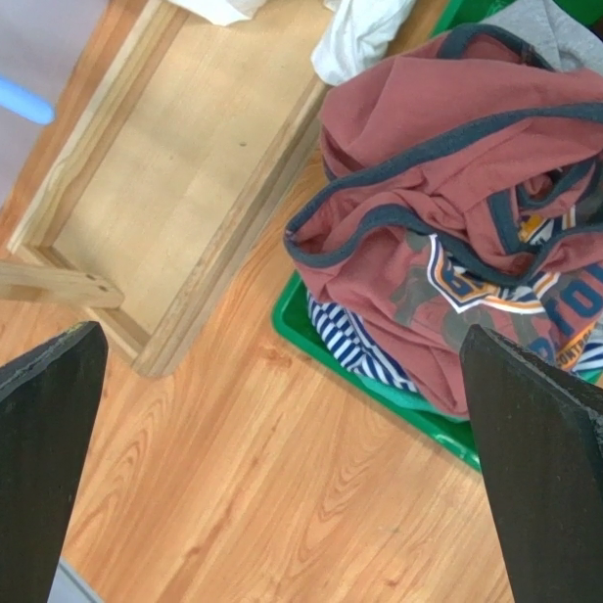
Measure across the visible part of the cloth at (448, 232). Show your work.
Real size ≈ 20.0 cm
Opposite edges: (374, 339), (560, 72)
Apparent size = √((560 − 374)² + (339 − 72)²) = 325 px
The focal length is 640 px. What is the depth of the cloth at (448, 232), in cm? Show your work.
Depth = focal length × real size ÷ apparent size = 640 × 20.0 ÷ 325 = 39.4 cm
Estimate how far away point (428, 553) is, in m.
0.540
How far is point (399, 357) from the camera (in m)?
0.423
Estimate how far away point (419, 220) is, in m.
0.400
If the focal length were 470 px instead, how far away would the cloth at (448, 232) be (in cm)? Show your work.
Depth = focal length × real size ÷ apparent size = 470 × 20.0 ÷ 325 = 28.9 cm
